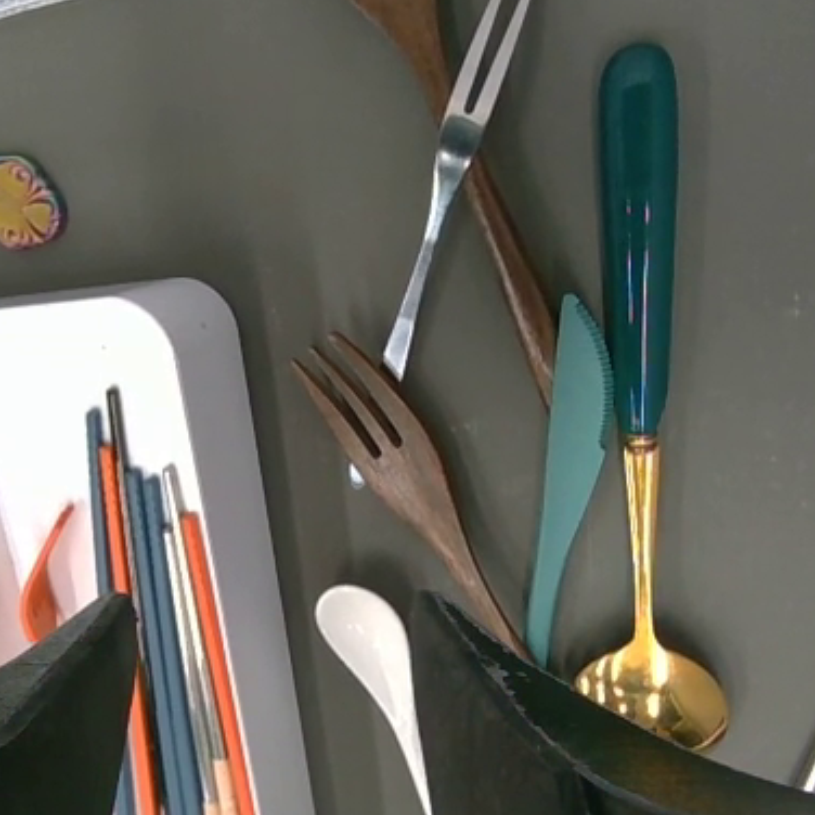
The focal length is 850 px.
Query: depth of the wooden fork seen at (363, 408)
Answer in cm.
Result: Roughly 22.3 cm.
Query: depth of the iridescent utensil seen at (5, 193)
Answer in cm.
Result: Roughly 24.6 cm.
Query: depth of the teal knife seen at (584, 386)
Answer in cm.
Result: Roughly 20.0 cm.
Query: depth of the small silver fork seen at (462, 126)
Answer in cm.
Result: Roughly 19.0 cm.
